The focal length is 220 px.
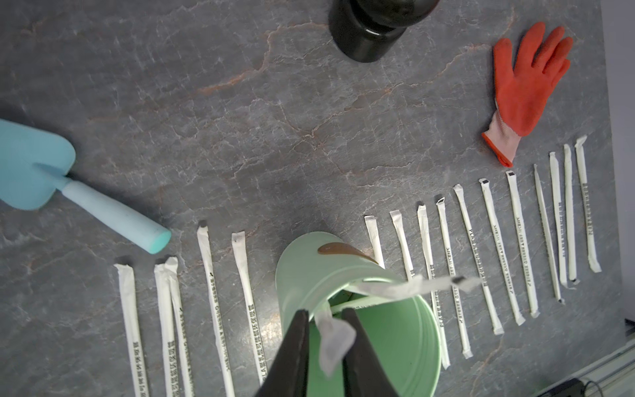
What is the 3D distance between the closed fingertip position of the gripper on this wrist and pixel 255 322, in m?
0.210

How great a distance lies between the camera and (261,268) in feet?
0.897

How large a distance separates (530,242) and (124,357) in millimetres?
590

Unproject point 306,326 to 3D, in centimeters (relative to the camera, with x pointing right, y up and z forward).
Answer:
(-0.5, -4.6, 8.4)

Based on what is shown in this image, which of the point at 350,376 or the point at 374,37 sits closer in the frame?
the point at 350,376

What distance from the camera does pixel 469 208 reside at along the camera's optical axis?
1.129ft

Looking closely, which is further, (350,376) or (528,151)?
(528,151)

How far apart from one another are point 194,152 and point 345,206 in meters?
0.192

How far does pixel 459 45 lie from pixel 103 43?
0.453m

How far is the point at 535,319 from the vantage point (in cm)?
37.9

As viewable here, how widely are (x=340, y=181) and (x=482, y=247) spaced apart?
0.832ft

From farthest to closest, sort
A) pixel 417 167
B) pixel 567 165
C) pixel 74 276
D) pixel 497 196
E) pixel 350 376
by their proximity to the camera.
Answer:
1. pixel 567 165
2. pixel 497 196
3. pixel 417 167
4. pixel 74 276
5. pixel 350 376

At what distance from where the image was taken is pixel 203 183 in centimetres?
25.8

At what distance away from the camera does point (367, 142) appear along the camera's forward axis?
0.998 ft

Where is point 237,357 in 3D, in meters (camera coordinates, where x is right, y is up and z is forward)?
(-0.100, -0.182, 0.268)

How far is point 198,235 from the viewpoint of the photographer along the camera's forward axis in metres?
0.252

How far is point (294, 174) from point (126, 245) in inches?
7.73

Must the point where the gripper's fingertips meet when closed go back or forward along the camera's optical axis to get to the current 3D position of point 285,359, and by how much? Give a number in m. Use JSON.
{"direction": "back", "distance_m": 0.029}

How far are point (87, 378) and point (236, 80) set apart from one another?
1.117 feet

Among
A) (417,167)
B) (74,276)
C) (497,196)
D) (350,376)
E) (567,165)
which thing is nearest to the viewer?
(350,376)

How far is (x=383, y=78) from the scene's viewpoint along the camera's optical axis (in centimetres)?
30.8

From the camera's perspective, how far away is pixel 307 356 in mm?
82

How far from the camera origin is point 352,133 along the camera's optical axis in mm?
299

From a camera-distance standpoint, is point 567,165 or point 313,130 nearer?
point 313,130

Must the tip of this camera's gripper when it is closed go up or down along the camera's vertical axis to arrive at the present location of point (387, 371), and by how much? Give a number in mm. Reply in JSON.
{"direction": "down", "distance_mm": 77}

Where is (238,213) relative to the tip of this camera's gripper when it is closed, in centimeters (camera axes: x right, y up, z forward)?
(-9.8, 3.1, 17.2)

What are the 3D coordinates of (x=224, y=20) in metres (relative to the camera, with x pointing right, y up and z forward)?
(-0.112, 0.191, 0.259)
